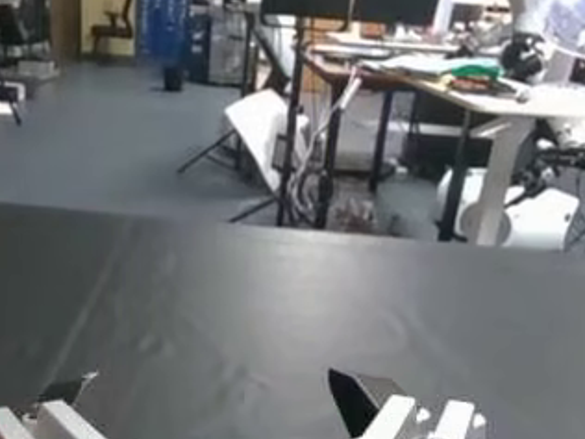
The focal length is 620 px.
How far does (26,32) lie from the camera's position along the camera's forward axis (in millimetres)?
5639

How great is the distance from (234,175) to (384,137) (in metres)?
0.832

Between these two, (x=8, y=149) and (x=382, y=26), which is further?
(x=382, y=26)

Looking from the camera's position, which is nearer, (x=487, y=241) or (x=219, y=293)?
(x=219, y=293)

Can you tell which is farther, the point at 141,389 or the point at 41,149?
the point at 41,149

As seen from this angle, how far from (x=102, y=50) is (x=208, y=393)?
7.141 meters

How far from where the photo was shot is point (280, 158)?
3.262 m

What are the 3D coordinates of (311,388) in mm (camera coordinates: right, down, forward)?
(11, 105, 386)

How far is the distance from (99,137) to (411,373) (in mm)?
3796

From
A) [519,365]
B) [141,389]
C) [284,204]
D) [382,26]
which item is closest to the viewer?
[141,389]

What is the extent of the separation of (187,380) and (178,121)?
4272mm

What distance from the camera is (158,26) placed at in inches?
267.01

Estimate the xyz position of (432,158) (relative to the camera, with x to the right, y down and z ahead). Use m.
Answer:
(0.805, -0.357, 3.831)

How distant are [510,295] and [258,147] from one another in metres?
2.651

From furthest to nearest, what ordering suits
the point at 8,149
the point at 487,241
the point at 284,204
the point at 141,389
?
the point at 8,149
the point at 284,204
the point at 487,241
the point at 141,389

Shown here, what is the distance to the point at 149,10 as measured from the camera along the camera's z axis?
673.0 centimetres

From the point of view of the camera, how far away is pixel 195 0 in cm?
668.2

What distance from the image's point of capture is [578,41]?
1.487 m

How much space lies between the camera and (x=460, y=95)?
1588mm

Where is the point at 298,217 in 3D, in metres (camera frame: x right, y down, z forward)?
(0.016, -0.006, 2.540)

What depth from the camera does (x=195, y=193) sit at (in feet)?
10.089

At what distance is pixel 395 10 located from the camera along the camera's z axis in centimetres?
376.6

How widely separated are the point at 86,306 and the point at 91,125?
4.040 meters
